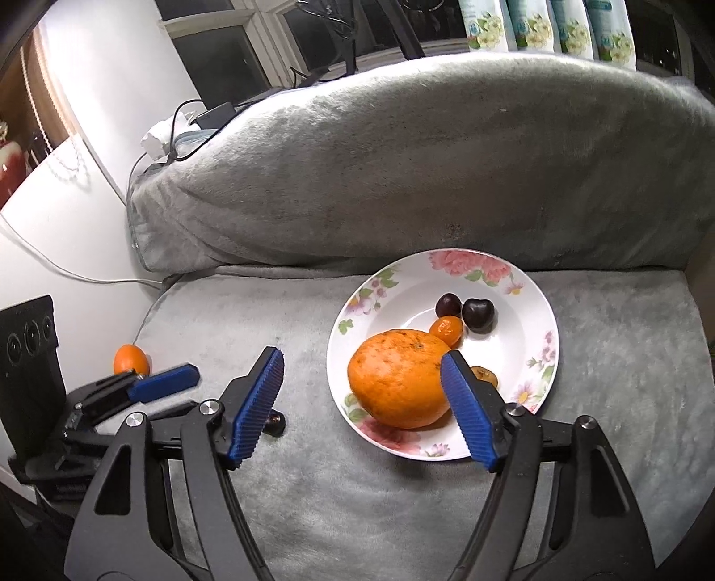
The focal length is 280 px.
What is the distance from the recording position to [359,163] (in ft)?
0.649

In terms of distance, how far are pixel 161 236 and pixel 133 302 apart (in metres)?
0.156

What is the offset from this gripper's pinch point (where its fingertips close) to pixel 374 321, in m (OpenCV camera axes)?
(0.012, -0.002, 0.112)

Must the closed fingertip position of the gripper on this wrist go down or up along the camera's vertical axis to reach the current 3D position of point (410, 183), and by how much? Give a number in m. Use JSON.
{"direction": "up", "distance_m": 0.114}

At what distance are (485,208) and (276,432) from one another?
258mm

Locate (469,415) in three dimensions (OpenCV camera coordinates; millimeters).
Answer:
(37, 44, 79)

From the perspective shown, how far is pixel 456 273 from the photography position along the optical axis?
0.239 m

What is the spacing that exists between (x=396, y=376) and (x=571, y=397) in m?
0.142

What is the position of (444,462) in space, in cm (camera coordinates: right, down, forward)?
(6.0, 12.7, 15.7)

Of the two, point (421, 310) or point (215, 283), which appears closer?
point (421, 310)

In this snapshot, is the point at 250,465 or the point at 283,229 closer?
the point at 250,465

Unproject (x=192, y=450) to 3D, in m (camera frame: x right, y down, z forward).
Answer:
(-0.043, 0.044, 0.052)

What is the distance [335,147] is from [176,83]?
58.9cm

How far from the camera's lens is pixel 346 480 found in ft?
0.552

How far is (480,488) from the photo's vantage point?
0.438 feet

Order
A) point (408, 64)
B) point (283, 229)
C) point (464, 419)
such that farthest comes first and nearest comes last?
point (283, 229), point (408, 64), point (464, 419)

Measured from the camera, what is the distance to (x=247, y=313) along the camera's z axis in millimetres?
330

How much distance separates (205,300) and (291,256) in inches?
6.85

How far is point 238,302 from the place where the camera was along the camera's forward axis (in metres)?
0.350

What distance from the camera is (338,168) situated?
0.204 m

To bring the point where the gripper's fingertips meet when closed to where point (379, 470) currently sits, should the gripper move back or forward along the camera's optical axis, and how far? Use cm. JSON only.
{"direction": "forward", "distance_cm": 3.8}

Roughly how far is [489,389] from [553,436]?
0.030 meters

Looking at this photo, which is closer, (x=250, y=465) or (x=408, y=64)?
(x=408, y=64)

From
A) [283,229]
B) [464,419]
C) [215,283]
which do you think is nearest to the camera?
[464,419]

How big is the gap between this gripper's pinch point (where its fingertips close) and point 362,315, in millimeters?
113

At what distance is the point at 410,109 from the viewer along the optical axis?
161mm

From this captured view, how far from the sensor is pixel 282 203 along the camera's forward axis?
9.61 inches
